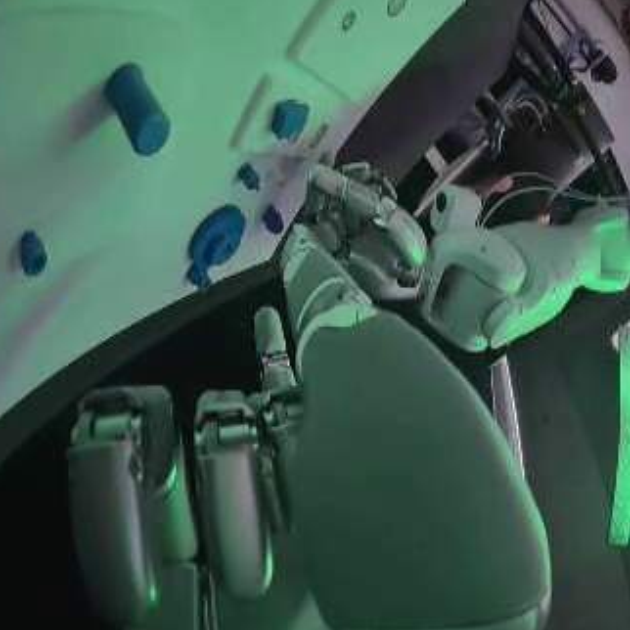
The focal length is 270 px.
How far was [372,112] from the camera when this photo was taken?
0.293m

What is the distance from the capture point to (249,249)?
35.0 centimetres

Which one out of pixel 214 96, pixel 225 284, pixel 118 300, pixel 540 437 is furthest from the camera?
pixel 540 437

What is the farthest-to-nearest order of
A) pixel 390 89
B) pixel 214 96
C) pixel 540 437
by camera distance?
pixel 540 437, pixel 390 89, pixel 214 96

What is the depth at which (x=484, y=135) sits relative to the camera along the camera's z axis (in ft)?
4.076

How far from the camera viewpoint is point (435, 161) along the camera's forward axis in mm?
1404

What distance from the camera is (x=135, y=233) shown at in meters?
0.171

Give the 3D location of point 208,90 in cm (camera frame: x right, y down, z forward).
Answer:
(-6.7, -11.2, 13.8)

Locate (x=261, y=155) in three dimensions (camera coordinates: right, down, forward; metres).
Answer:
(-0.049, -0.115, 0.223)

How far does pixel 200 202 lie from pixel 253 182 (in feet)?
0.153

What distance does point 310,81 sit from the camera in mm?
184

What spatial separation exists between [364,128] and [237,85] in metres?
0.215

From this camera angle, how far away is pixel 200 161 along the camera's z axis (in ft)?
0.580

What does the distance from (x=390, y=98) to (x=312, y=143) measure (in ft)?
0.432

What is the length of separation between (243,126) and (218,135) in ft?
0.064

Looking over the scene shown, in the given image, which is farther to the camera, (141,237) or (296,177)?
(296,177)

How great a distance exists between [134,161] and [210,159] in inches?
2.51

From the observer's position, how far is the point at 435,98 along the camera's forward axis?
37.2 cm

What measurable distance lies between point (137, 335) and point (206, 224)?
0.493ft

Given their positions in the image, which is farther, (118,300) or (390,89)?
(390,89)

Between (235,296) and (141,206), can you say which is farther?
(235,296)

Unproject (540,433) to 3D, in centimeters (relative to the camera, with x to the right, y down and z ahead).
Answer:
(166.0, 64.3, 138.8)

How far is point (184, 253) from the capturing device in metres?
0.242
